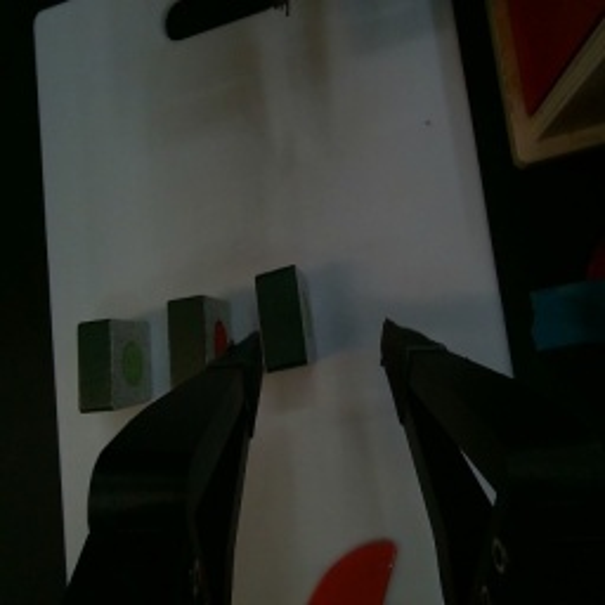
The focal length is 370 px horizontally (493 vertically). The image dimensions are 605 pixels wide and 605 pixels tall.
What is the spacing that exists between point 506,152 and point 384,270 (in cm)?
8.1

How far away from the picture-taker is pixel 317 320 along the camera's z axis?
20.6cm

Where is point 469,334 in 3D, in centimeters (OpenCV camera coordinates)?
(8.6, 1.2, 19.3)

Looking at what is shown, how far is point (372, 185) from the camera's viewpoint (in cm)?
20.7

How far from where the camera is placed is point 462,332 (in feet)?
0.637

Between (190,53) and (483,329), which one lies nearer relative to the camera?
(483,329)

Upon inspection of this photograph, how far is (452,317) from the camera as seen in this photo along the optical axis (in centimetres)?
19.5

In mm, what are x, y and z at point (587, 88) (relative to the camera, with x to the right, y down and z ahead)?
(111, -63, 144)

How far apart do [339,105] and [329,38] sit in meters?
0.032

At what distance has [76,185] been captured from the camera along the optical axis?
0.237m

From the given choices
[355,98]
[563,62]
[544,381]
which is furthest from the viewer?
[355,98]

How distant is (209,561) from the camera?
96 millimetres

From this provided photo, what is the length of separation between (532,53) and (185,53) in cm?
19.3

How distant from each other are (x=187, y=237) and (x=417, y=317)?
0.137m

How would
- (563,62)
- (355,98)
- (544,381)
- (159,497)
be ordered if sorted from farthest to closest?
1. (355,98)
2. (544,381)
3. (563,62)
4. (159,497)

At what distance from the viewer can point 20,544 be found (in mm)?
226

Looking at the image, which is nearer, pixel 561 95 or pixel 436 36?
pixel 561 95

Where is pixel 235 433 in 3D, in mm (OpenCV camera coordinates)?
(-22, 31, 116)

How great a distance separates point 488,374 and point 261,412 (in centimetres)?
13.6

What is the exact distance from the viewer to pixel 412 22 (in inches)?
8.28

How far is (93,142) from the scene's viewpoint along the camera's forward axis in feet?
0.779

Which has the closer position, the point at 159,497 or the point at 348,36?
the point at 159,497

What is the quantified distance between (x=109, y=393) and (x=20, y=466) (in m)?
0.094
